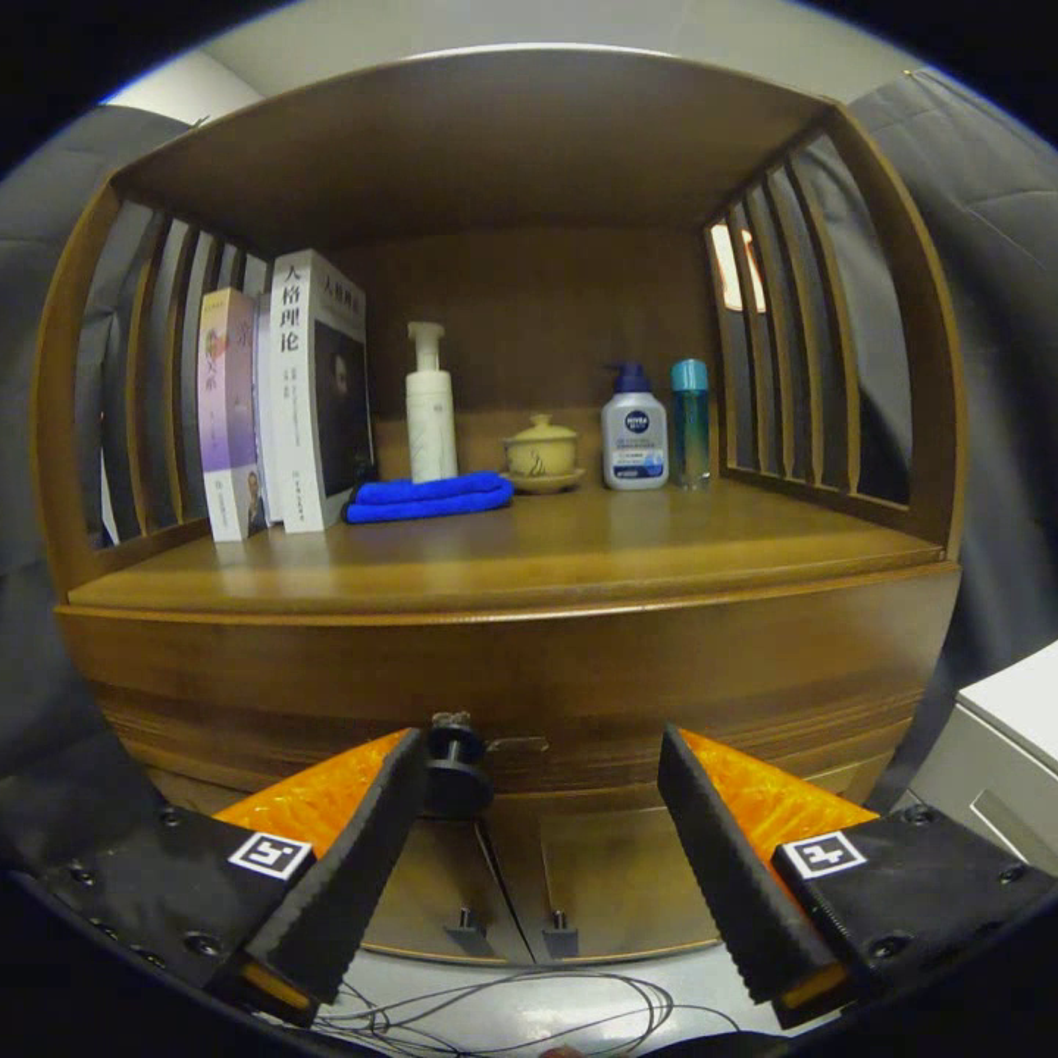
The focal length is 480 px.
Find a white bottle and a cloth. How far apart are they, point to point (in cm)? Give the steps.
White bottle: pixel (426, 384), depth ≈ 39.8 cm
Cloth: pixel (440, 501), depth ≈ 36.6 cm
Gap across the image ≈ 13.0 cm
Depth gap = 39.8 - 36.6 = 3.2 cm
Straight-line distance = √(gap across the image² + depth gap²) = √(13.0² + 3.2²) = 13.4 cm
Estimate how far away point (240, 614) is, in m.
0.191
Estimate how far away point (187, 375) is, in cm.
30.4
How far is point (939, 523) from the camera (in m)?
0.204
